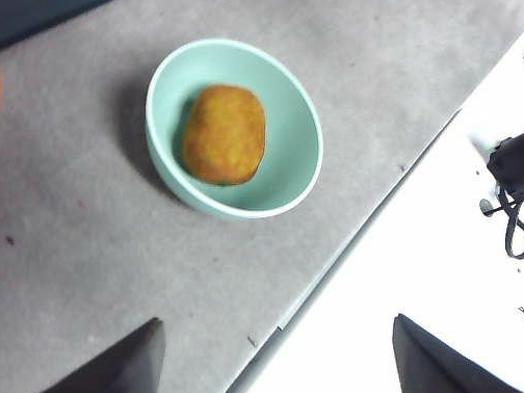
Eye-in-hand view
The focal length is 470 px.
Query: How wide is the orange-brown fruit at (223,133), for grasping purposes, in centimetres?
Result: Somewhere near 5.5 cm.
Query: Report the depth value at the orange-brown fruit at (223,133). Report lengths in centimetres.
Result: Around 30.3 cm.
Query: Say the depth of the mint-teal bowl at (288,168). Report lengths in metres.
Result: 0.335 m, roughly.
